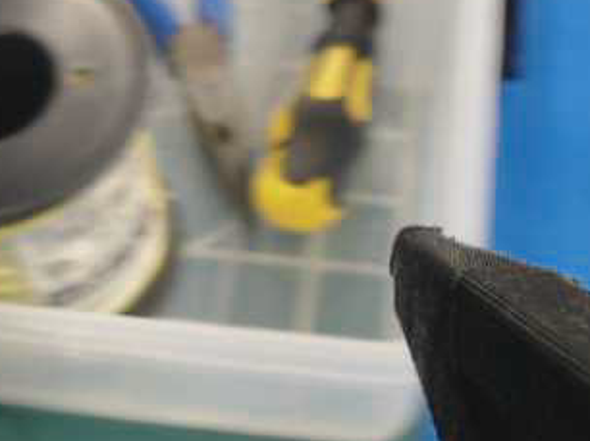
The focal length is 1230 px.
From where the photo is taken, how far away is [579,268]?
38.6cm

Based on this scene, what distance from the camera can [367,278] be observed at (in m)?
0.381

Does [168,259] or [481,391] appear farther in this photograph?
[168,259]

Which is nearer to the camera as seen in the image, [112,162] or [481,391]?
[481,391]

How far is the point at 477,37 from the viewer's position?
32.5cm

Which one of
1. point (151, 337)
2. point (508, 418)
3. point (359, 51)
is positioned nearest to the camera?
point (508, 418)

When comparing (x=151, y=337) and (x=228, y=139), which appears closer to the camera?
(x=151, y=337)

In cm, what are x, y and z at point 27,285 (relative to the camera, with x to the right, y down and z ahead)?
(-6.8, 1.7, 30.8)

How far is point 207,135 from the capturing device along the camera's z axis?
0.394 meters

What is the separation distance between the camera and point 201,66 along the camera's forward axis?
0.400 meters

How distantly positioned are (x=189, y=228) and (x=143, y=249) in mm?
42

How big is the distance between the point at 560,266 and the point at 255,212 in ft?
0.310

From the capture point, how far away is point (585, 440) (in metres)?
0.107

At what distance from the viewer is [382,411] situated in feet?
1.058

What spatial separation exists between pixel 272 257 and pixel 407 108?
0.067m

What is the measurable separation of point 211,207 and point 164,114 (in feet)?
0.130

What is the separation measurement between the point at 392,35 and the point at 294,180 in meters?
0.074

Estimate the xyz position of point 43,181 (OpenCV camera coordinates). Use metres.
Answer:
(-0.059, -0.009, 0.284)

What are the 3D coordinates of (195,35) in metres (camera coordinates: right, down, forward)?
(-0.032, -0.061, 0.404)

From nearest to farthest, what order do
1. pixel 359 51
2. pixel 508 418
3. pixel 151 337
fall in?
1. pixel 508 418
2. pixel 151 337
3. pixel 359 51

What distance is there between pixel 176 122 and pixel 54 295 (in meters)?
0.106

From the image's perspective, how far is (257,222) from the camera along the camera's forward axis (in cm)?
38.9

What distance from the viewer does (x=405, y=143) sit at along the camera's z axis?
40.2 centimetres
